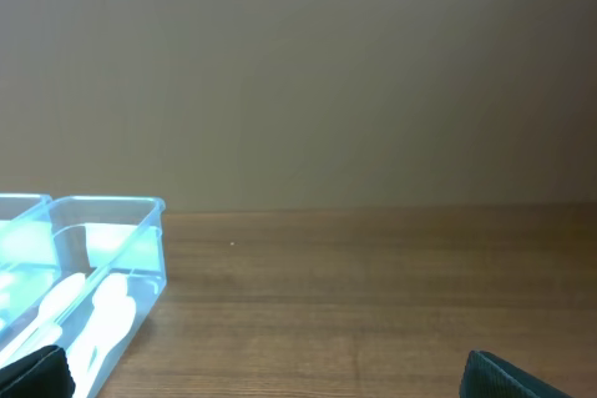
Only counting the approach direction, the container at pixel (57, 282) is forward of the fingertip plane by 0.316 metres.
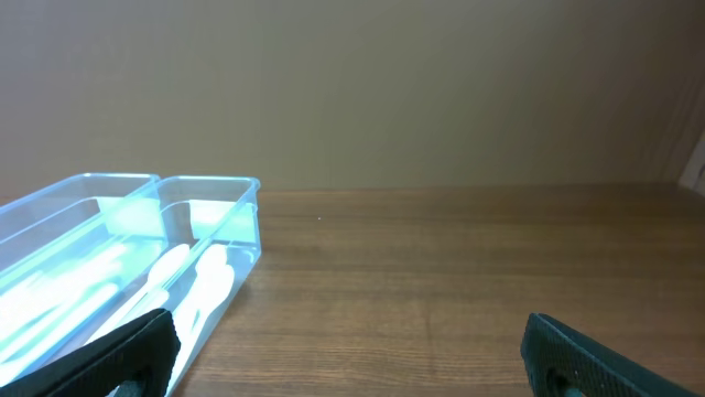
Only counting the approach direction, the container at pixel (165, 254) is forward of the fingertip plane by 0.315 metres.
